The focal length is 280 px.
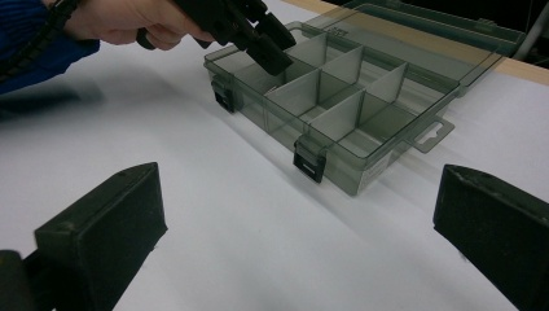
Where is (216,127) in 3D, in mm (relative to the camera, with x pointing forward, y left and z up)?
(265, 54, 26)

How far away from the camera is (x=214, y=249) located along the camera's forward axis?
18.0 centimetres

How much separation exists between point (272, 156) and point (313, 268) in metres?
0.098

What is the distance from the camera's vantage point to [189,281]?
0.166 metres

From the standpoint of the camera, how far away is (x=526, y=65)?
362mm

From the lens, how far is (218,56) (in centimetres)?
28.5

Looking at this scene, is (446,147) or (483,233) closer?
(483,233)

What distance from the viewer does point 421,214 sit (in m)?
0.191

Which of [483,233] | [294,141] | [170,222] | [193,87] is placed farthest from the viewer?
[193,87]

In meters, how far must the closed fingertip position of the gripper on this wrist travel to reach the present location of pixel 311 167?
0.094

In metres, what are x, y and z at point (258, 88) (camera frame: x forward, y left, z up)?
(0.281, 0.016, 0.066)

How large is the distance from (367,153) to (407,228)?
69 millimetres

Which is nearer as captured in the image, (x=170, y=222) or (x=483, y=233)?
(x=483, y=233)

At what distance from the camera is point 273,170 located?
0.225 meters

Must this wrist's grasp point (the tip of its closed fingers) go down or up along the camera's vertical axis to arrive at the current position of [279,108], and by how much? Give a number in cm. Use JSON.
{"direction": "up", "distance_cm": 4.2}

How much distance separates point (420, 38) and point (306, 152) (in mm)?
307

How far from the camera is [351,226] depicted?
187 mm

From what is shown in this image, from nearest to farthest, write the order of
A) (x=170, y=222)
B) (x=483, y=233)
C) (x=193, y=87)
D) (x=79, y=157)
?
(x=483, y=233), (x=170, y=222), (x=79, y=157), (x=193, y=87)

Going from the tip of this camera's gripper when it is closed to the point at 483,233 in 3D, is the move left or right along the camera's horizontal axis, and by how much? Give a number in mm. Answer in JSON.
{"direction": "right", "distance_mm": 47}

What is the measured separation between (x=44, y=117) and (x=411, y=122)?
34.6 cm

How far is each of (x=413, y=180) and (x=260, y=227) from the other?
120 mm

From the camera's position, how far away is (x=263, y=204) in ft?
0.666

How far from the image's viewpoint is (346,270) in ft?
0.548

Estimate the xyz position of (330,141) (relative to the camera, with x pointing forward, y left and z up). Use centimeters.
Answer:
(18.4, -3.7, 0.8)

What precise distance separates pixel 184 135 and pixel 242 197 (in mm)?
93

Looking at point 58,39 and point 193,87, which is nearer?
point 58,39

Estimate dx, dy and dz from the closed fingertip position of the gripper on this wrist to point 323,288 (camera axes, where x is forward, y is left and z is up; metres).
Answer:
(0.048, -0.019, -0.070)
